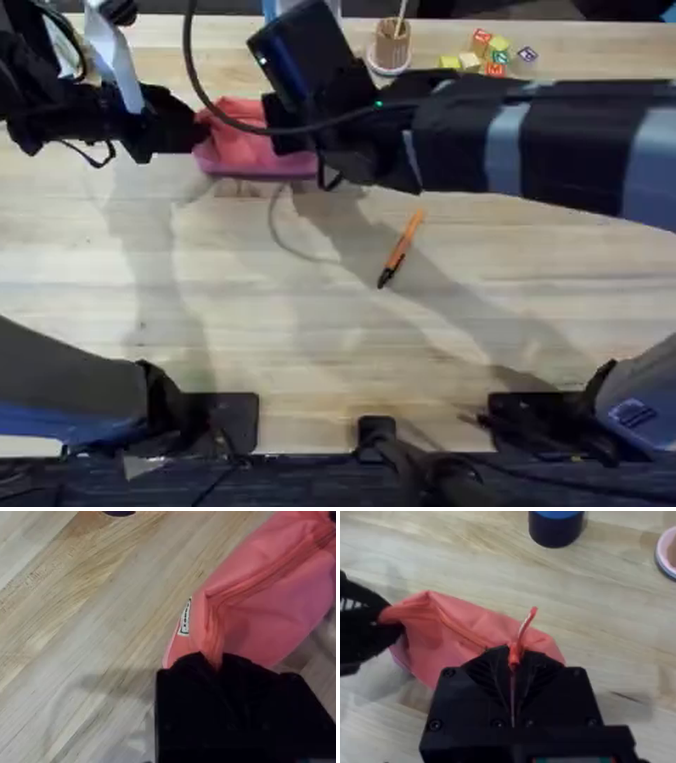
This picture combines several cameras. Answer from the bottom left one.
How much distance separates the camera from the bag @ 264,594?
The camera is 8.0 inches from the bag @ 264,594.
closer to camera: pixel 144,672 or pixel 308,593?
Pixel 308,593 is closer.
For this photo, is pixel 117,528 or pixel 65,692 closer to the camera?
Pixel 65,692.
